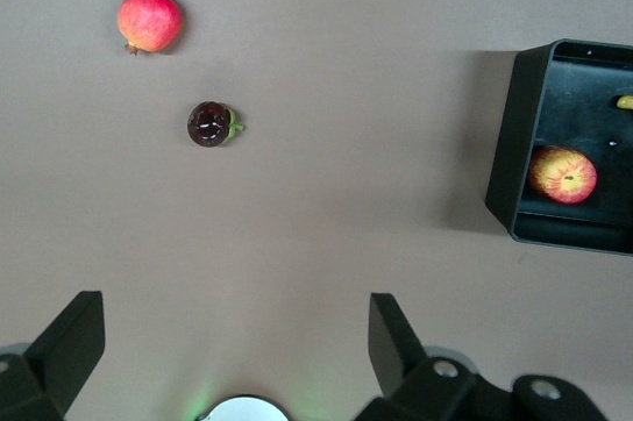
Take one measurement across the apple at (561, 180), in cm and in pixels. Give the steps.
Actual size ~ 6.8 cm
Opposite edges: (558, 201), (567, 148)
Size in pixels = sqrt((567 - 558)**2 + (201 - 148)**2) = 54 px
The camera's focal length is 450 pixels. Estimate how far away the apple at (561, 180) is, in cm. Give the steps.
Distance from the camera = focal length * actual size / size in pixels = 450 * 6.8 / 54 = 56.7 cm
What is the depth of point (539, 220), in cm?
62.3
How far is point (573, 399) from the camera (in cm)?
9.3
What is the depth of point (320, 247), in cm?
66.8
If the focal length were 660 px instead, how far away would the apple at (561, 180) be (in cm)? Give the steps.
Distance from the camera = focal length * actual size / size in pixels = 660 * 6.8 / 54 = 83.1 cm
